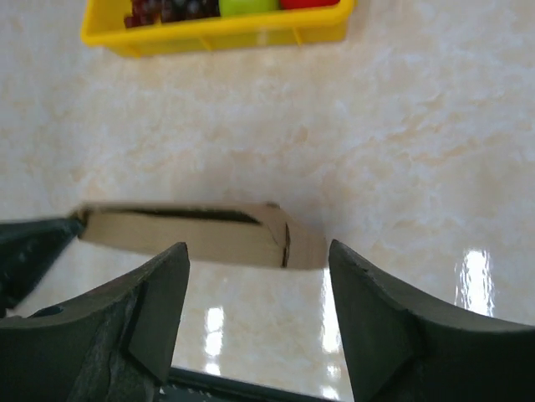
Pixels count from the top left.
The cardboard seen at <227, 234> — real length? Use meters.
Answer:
0.235
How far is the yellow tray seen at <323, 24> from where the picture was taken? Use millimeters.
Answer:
333
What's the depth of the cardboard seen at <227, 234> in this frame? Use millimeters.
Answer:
232
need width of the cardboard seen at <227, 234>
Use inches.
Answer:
1.6
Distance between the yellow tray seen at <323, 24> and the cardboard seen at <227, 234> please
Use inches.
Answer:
9.6
